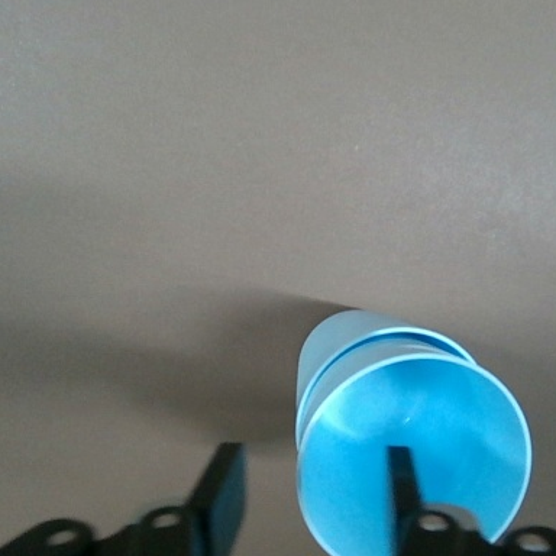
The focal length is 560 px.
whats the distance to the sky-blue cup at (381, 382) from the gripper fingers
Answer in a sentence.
The gap from the gripper tips to the sky-blue cup is around 10.6 cm.
